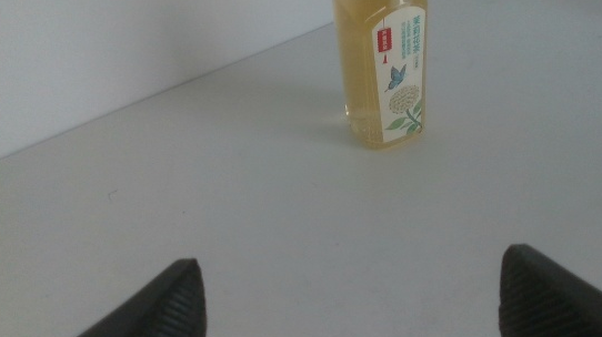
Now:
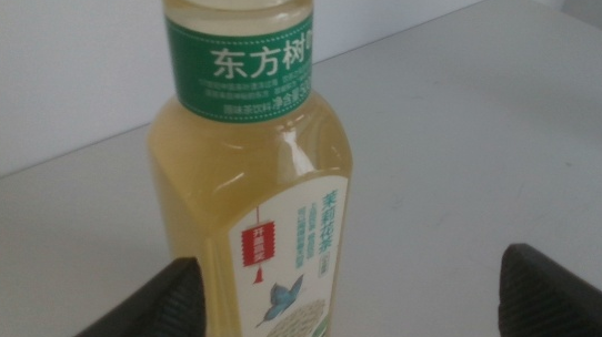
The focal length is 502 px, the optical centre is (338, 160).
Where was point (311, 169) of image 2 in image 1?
[406, 2]
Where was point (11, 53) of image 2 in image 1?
out of view
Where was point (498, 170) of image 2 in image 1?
[547, 42]
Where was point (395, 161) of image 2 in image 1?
[473, 41]
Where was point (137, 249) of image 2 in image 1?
[315, 92]
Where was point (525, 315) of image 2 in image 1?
on the gripper
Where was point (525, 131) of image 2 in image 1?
[575, 16]
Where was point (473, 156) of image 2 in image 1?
[531, 35]
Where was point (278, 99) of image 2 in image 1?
out of view
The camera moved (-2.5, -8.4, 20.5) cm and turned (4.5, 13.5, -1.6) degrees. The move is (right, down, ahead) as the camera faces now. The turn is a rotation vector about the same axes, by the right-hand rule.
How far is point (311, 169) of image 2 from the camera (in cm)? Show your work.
Same point in image 1: (406, 2)
Lens distortion: small
Without the rotation = (406, 2) rotated by (-4.5, -13.5, 1.6) degrees = (291, 45)
Parallax in y = 45 - 169 = -124 px
Pixels from centre = 45 - 160 = -115 px
Depth = (focal length * move down - pixels from centre * move ahead) / parallax = (502 * (-8.4) - (-115) * 20.5) / (-124) = (-4216.8 - (-2357.5)) / (-124) = -1859.3 / (-124) = 15.0 cm
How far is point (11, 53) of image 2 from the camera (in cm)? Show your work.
Same point in image 1: out of view, so can't triangulate
Estimated depth ~ 29.6 cm
